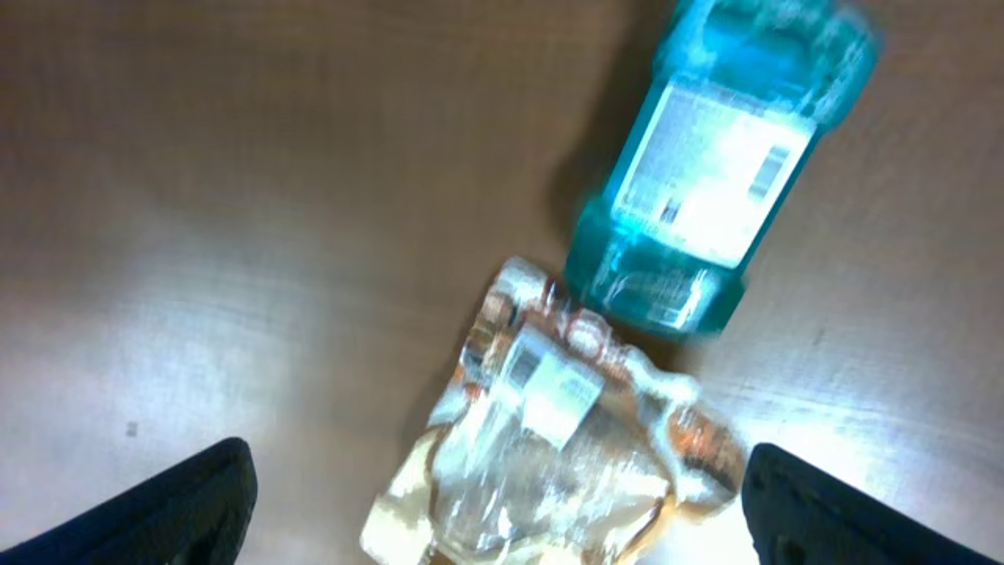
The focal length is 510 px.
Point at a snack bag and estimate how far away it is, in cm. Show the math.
Location: (573, 446)
Edges: (438, 404), (666, 526)
Size in pixels = √((666 - 438)² + (526 - 404)²) = 259 px
Real size ≈ 13.4 cm
Depth = focal length · real size / size in pixels = 510 · 13.4 / 259 = 26.4 cm
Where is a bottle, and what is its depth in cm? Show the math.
Location: (764, 61)
Edges: (637, 119), (788, 189)
Size in pixels = √((788 - 637)² + (189 - 119)²) = 166 px
Real size ≈ 6.4 cm
Depth = focal length · real size / size in pixels = 510 · 6.4 / 166 = 19.7 cm
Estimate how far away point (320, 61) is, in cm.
25.4
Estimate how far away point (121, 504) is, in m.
0.067
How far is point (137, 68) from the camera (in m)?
0.276
